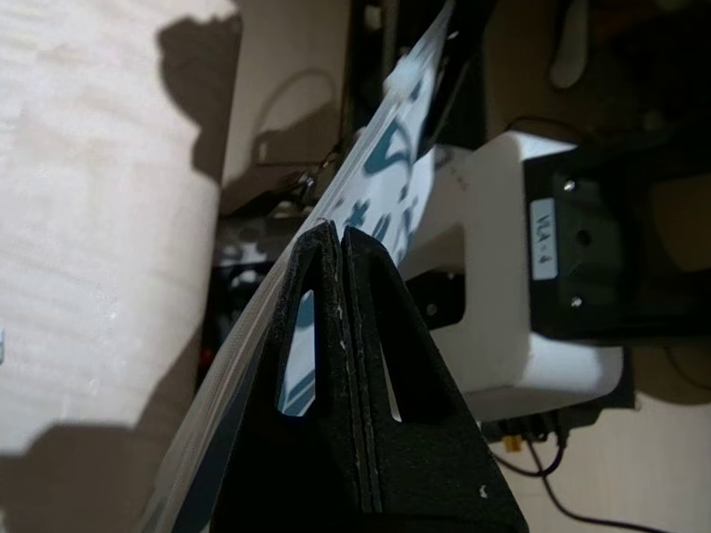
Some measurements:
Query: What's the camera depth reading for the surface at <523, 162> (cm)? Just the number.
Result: 30.2
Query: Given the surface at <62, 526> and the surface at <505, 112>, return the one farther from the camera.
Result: surface at <505, 112>
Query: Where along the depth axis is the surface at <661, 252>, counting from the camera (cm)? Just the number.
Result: 29.8
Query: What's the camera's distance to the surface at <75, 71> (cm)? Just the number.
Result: 33.4
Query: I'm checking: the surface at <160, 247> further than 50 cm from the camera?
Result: no
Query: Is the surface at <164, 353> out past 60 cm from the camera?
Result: no
